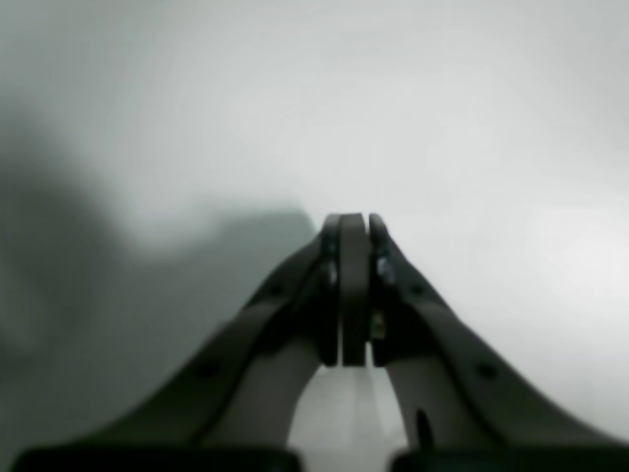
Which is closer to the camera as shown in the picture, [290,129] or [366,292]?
[366,292]

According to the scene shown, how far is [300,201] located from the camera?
14.6cm

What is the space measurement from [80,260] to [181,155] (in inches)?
2.77

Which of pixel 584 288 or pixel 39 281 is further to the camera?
pixel 39 281

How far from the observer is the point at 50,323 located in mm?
180

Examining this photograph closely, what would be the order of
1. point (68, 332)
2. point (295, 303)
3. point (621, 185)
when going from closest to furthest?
point (295, 303)
point (621, 185)
point (68, 332)

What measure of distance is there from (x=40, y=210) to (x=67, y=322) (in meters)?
0.054

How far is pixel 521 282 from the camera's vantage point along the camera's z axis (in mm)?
129

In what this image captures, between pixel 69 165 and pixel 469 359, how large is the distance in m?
0.186

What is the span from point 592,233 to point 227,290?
147 mm

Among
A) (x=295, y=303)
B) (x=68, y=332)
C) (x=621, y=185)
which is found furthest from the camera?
(x=68, y=332)

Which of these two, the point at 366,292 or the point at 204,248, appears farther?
the point at 204,248

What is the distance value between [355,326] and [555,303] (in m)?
0.088

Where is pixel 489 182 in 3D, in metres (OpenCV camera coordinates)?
(0.067, -0.021, 0.131)

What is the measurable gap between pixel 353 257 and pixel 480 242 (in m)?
0.065

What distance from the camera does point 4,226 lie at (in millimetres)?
185

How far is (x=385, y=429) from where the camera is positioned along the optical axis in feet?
0.463

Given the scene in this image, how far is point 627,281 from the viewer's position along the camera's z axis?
12.3 centimetres

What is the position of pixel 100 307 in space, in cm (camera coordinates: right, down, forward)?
(-9.8, 3.3, 17.3)

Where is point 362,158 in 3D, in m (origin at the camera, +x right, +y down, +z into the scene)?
(0.019, -0.031, 0.140)

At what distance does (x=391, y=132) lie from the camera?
0.138m

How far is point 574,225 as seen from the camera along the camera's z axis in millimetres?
126

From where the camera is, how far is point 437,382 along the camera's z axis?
2.54 inches
